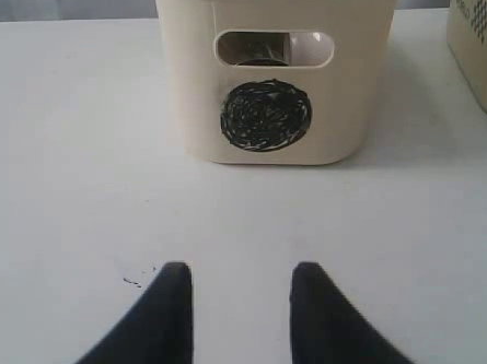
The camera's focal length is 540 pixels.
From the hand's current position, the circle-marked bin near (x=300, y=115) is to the right.
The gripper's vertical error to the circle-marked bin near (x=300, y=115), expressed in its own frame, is 1.3 in down.
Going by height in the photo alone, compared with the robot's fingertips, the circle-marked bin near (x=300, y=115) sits higher.
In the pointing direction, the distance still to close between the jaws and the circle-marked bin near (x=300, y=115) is 10.4 in.
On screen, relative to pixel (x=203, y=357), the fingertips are higher.
